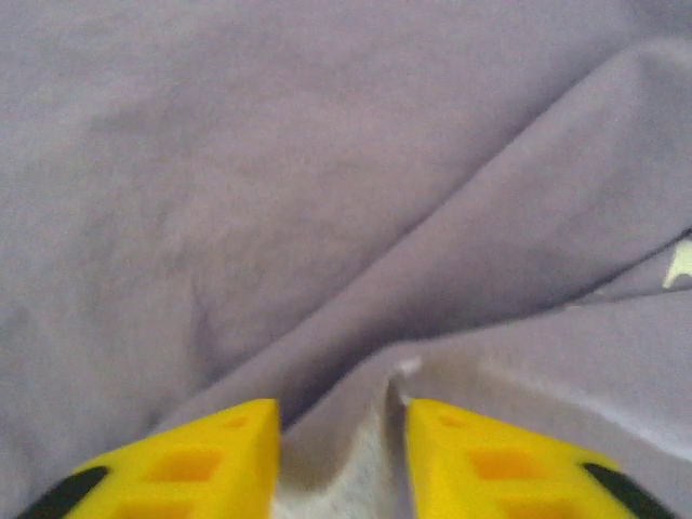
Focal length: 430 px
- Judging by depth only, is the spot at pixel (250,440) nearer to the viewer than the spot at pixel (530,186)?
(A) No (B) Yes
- (B) Yes
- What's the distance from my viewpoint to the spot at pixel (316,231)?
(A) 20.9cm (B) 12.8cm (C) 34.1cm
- (B) 12.8cm
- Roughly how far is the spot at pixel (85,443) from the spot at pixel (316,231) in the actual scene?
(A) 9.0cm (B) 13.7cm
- (A) 9.0cm
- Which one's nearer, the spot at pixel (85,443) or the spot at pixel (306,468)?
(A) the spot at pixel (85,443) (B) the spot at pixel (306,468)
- (B) the spot at pixel (306,468)
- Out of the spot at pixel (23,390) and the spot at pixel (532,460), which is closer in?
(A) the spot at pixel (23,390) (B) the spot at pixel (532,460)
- (B) the spot at pixel (532,460)
